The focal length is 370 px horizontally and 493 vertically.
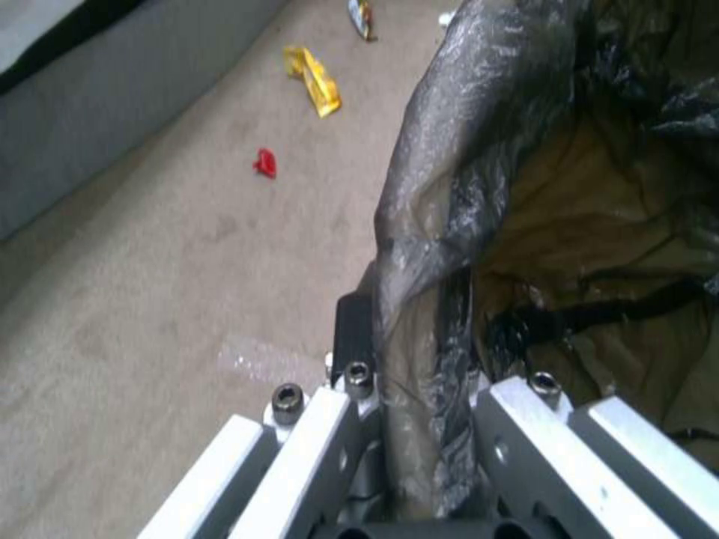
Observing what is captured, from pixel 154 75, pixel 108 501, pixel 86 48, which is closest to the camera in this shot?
pixel 108 501

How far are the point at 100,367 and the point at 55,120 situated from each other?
0.35 m

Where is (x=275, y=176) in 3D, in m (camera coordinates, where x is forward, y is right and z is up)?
(0.766, -0.174, 0.153)

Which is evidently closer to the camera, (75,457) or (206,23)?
(75,457)

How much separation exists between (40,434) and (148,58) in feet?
1.81

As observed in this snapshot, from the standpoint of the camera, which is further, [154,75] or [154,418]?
[154,75]

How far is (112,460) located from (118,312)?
0.18 meters

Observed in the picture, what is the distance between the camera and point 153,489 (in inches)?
17.02

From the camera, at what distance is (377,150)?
0.83m

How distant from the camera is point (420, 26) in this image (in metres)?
1.17

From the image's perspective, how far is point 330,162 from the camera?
800 millimetres

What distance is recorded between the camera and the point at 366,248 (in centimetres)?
68.4

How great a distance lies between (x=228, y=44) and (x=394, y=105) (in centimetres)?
44.3

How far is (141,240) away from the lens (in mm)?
632

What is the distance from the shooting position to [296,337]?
0.58 m

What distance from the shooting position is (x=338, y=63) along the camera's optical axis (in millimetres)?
1019

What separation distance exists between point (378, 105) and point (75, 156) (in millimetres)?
643

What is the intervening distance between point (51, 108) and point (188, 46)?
304 mm

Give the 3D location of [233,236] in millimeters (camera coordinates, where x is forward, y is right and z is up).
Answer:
(675, -231, 52)

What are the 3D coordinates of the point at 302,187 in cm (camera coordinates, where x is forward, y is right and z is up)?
(75.6, -11.6, 13.3)

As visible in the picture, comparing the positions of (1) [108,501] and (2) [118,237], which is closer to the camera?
(1) [108,501]

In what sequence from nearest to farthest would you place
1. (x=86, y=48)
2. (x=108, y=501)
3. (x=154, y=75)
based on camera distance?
(x=108, y=501) < (x=86, y=48) < (x=154, y=75)

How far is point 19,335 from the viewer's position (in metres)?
0.51
